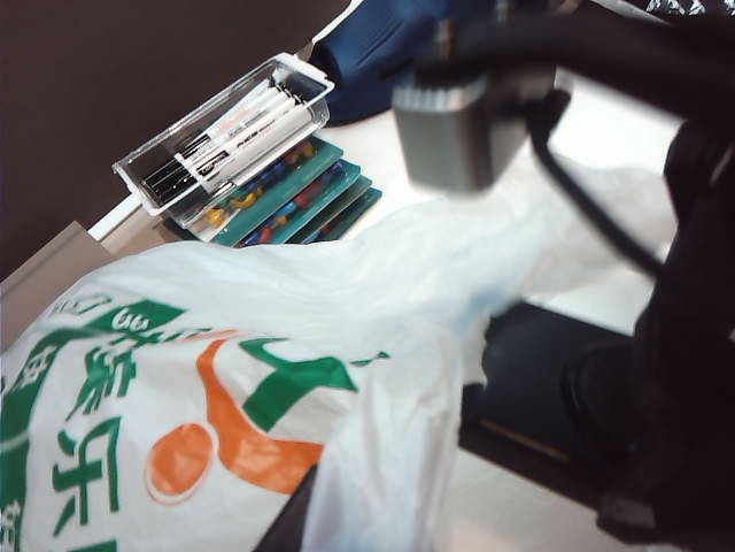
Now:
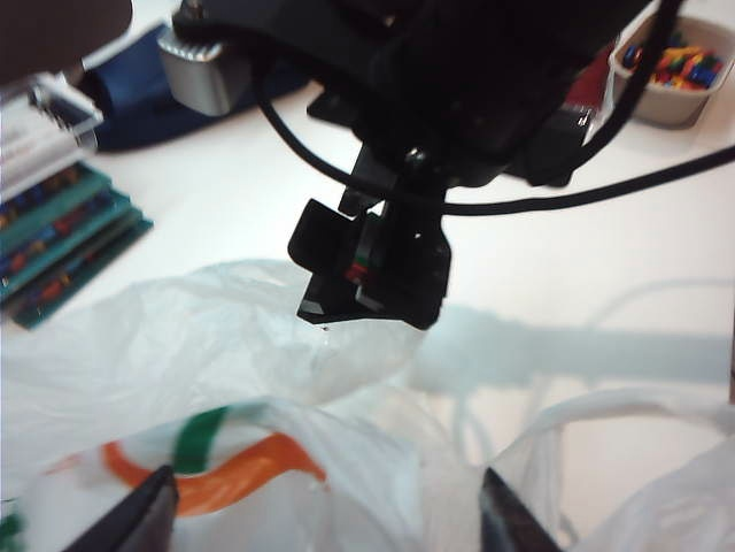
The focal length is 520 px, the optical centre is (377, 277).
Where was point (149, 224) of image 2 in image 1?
[379, 193]
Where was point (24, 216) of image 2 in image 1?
[269, 192]
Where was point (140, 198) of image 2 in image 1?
[369, 167]
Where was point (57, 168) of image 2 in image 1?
[295, 142]
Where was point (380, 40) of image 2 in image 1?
moved
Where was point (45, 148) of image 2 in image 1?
[284, 125]
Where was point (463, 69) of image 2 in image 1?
moved
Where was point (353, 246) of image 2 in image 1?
moved
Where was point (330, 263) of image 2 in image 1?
moved
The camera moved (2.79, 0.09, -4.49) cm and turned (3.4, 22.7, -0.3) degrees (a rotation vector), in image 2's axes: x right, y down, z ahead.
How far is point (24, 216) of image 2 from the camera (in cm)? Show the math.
Same point in image 1: (269, 192)
Lens distortion: small
Without the rotation = (269, 192) rotated by (-3.4, -22.7, 0.3) degrees = (23, 210)
Parallax in y = 210 - 216 = -6 px, too small to triangulate
Depth by eye ≈ 40.1 cm
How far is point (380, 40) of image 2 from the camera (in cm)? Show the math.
Same point in image 1: it moved, so can't triangulate
Depth by eye ≈ 18.9 cm
